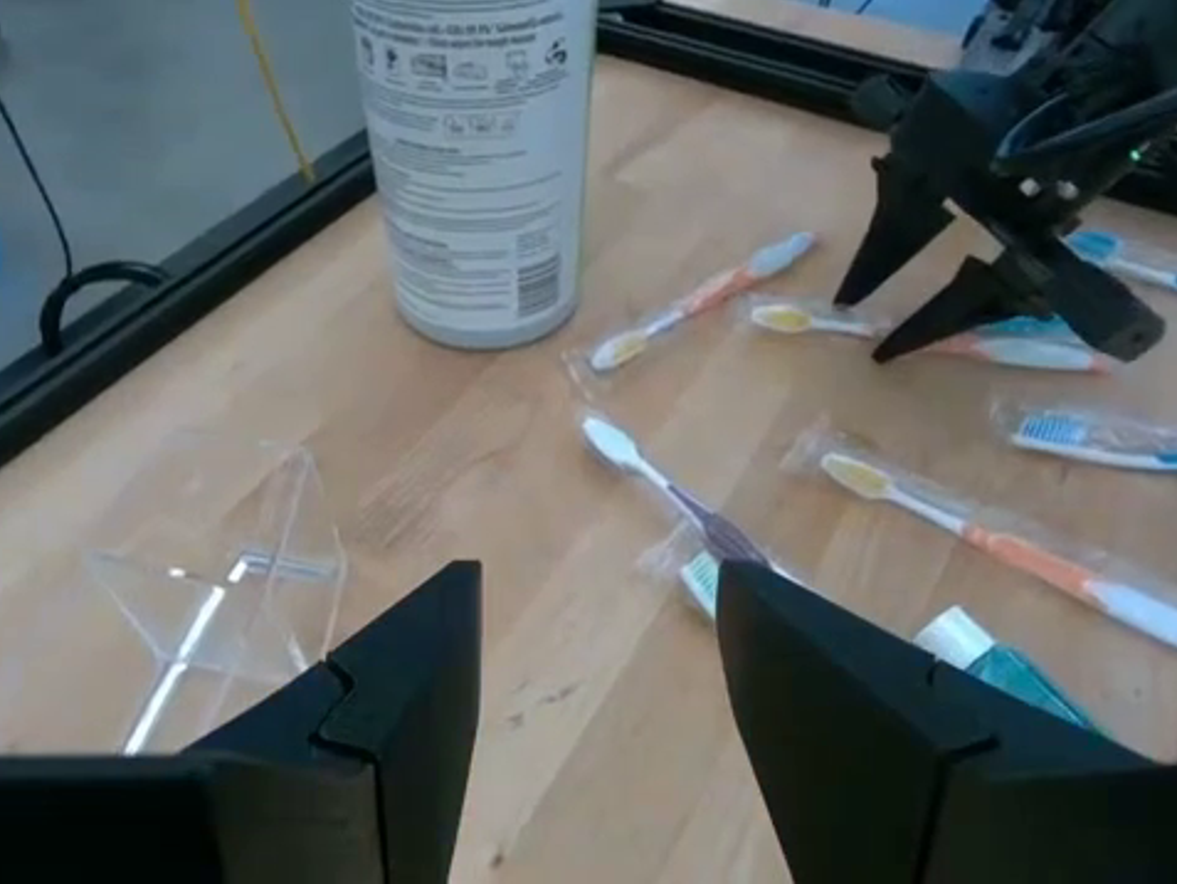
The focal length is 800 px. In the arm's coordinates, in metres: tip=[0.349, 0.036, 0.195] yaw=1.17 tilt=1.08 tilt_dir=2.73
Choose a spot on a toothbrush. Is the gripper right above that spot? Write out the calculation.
Toothbrush: pixel (1126, 603)
Spot straight below the gripper: below the image
Offset right in the image: about 0.242 m
Offset up in the image: about 0.110 m
Image right, in the arm's axes = (cos(yaw), sin(yaw)) = (cos(1.17), sin(1.17)) = (0.390, 0.921)
Image up, in the arm's axes = (-sin(yaw), cos(yaw)) = (-0.921, 0.390)
Move = offset right * image right + offset up * image up = 0.242 * (0.390, 0.921) + 0.110 * (-0.921, 0.390) = (-0.007, 0.266) m
Goal = tip + move = (0.349, 0.036) + (-0.007, 0.266) = (0.342, 0.302) m
Length of the move = sqrt((-0.007)^2 + 0.266^2) = 0.266 m
Lined up (within 0.02 m)? 0.266 >= 0.02, so no
